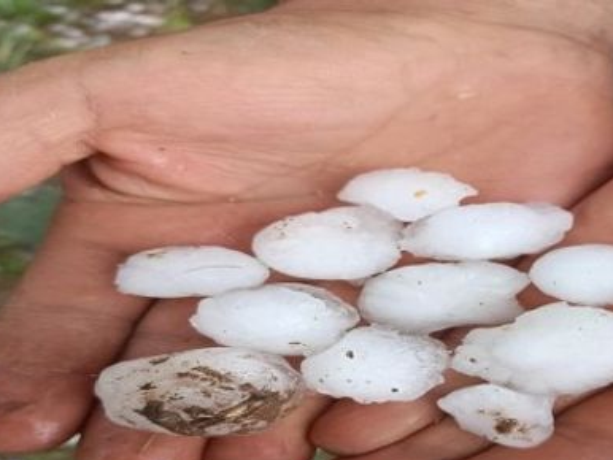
<question>wondering how long the ice chunk at column 200, row 392 is
Answer in inches.</question>
<answer>1.9 inches</answer>
<question>the depth at the ice chunk at column 200, row 392? Answer in inches.</question>
<answer>19.7 inches</answer>
